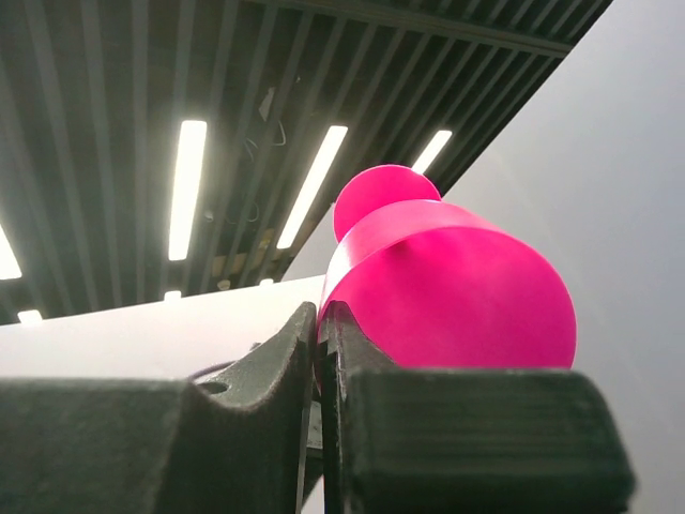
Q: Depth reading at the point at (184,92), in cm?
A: Depth: 206 cm.
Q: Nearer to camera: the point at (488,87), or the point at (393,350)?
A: It's the point at (393,350).
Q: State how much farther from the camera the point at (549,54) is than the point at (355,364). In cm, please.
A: Roughly 257 cm farther from the camera.
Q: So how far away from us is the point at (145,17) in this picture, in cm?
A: Approximately 171 cm.
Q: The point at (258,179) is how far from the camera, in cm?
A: Maybe 270 cm.
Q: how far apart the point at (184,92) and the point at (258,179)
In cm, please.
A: approx 75 cm
